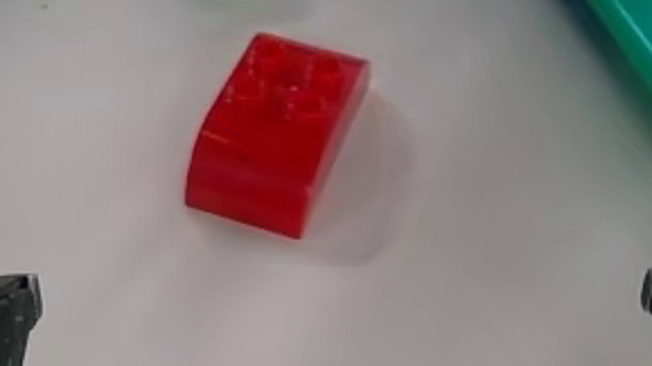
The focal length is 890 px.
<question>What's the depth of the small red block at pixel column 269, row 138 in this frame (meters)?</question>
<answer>I'd estimate 0.212 m.</answer>
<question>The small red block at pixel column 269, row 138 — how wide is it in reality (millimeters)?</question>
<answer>About 32 mm, judging by the image.</answer>
